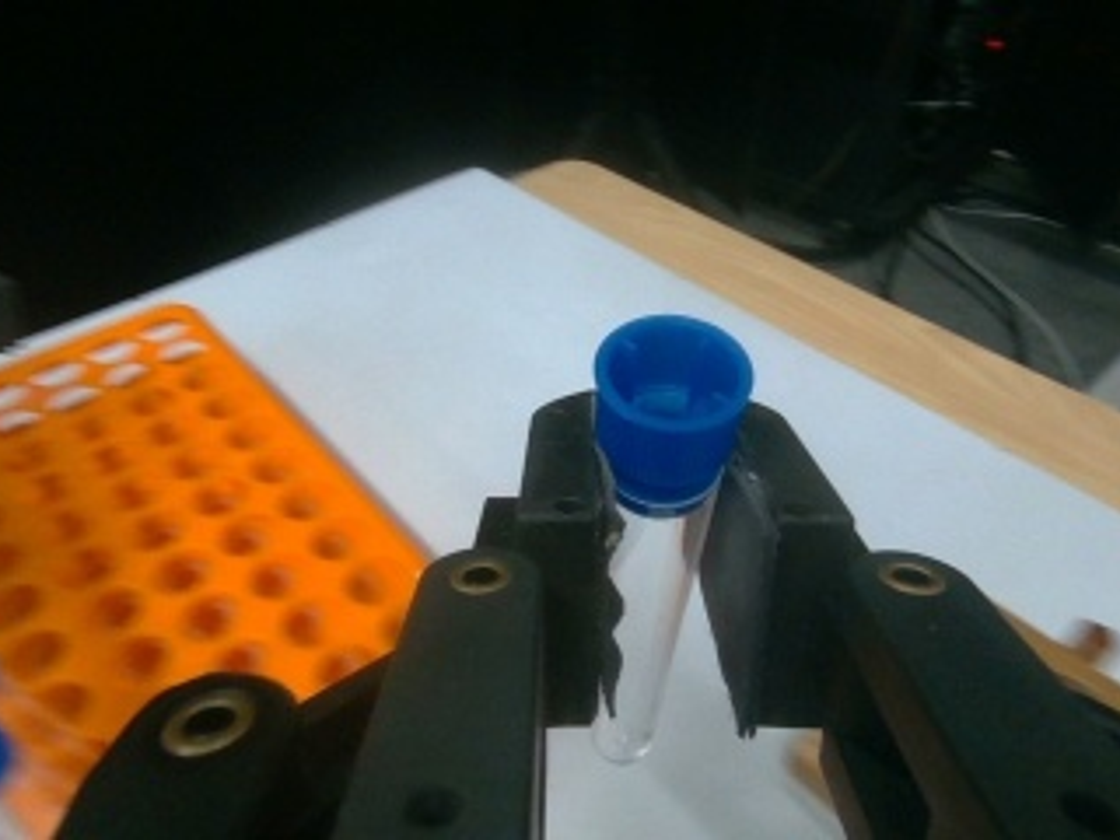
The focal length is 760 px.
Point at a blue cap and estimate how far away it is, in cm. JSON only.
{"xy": [673, 369], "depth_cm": 7.2}
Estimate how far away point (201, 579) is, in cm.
24.8
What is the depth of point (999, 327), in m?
1.477
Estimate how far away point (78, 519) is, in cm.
26.3
